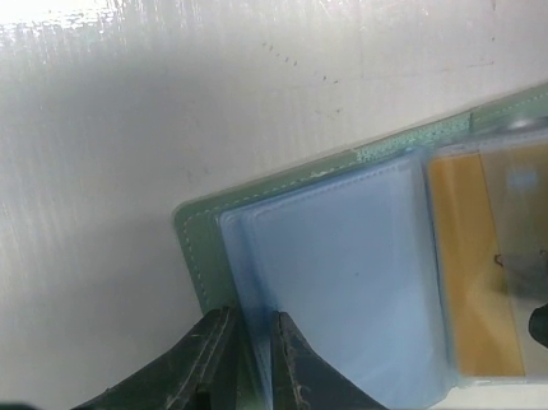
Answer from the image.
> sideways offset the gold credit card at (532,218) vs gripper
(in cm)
8.6 cm right
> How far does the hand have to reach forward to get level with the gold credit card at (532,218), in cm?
2.7 cm
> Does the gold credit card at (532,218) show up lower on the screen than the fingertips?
no
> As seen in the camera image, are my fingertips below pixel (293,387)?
no
